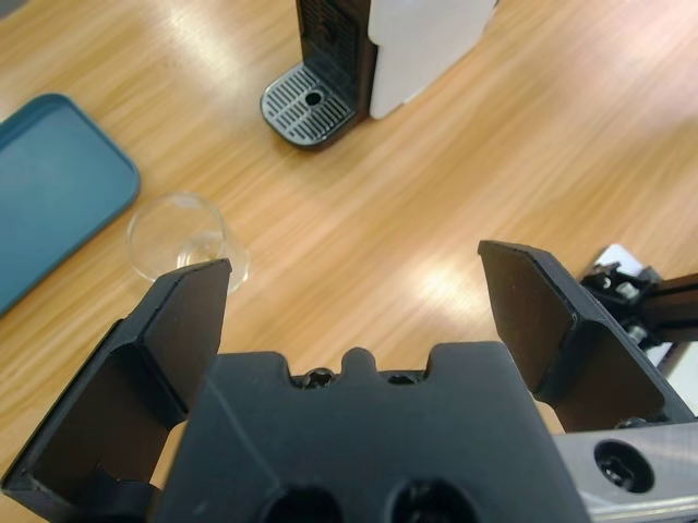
| camera-to-cup at 180,234 distance | 31.8 cm |
| larger camera distance the grate at 311,104 or point 587,318 | the grate at 311,104 |
| point 421,229 z distance from camera | 33.6 cm |
